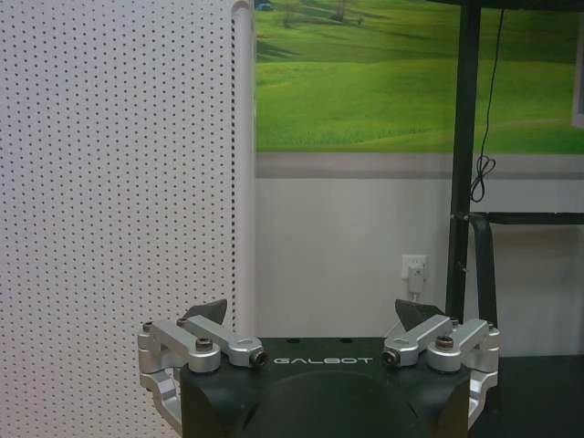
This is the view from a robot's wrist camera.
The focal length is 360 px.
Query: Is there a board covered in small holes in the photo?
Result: Yes, on the left.
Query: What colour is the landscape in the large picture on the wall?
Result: Mostly green.
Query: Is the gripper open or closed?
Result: The gripper is open, with its two fingers wide apart.
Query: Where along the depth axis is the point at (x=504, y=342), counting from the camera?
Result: 1.241 meters.
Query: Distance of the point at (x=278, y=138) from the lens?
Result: 1.151 meters.
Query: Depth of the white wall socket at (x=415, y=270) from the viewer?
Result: 1.189 meters.
